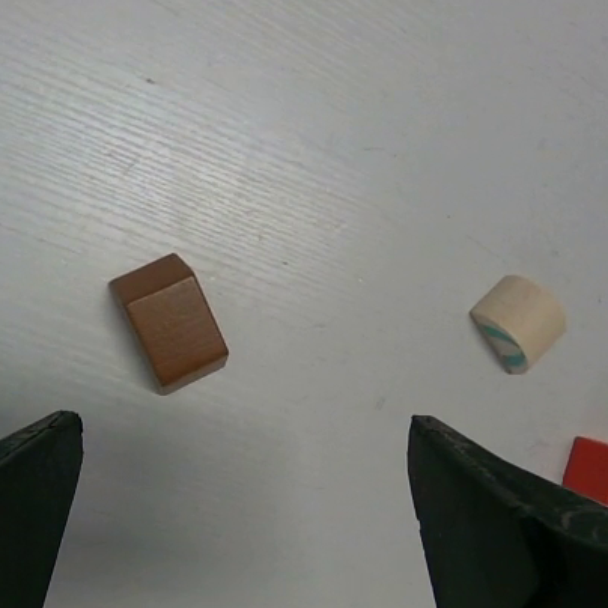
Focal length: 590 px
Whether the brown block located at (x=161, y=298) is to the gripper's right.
No.

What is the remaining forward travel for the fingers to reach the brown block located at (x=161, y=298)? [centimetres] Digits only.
7.7

